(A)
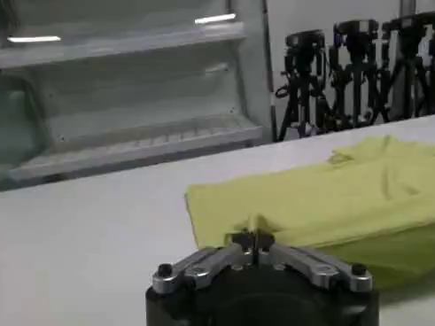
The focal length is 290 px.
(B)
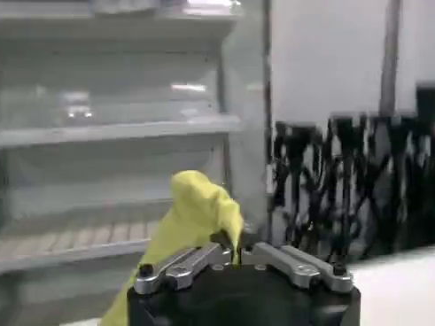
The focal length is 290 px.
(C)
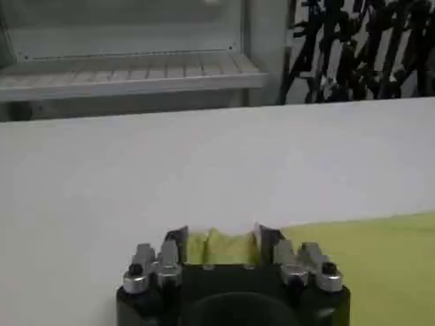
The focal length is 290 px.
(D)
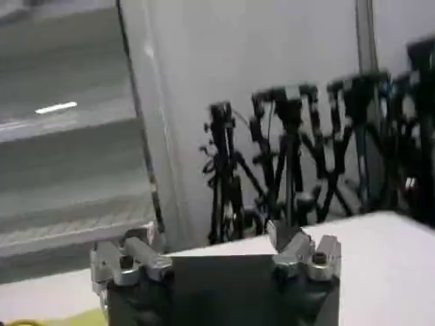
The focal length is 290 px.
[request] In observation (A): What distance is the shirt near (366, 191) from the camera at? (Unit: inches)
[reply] 15.4
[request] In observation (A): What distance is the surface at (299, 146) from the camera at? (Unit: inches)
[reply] 25.0
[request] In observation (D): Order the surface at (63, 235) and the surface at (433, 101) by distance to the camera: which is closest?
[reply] surface at (63, 235)
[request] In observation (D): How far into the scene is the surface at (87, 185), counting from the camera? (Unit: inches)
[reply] 50.4
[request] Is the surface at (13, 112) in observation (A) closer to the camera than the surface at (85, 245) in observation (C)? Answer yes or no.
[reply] no
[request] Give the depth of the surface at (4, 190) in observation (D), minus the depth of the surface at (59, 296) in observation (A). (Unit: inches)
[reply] 37.3
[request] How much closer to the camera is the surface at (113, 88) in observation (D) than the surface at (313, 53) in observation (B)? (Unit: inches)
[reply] 12.7
